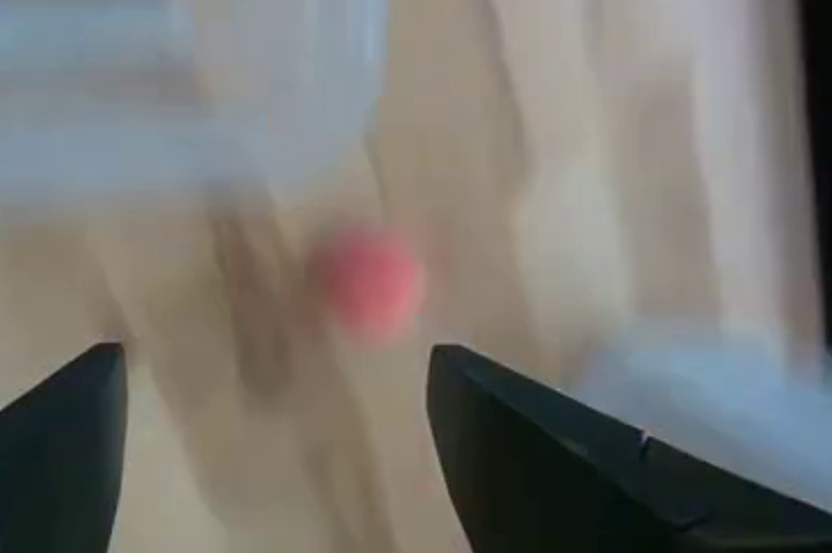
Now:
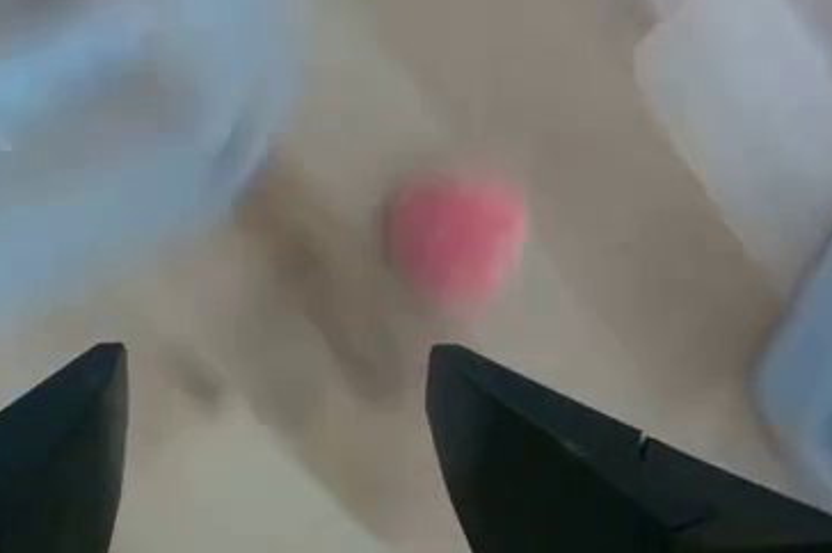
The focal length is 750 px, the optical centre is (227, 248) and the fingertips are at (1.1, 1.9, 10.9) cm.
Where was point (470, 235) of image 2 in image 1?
[381, 287]
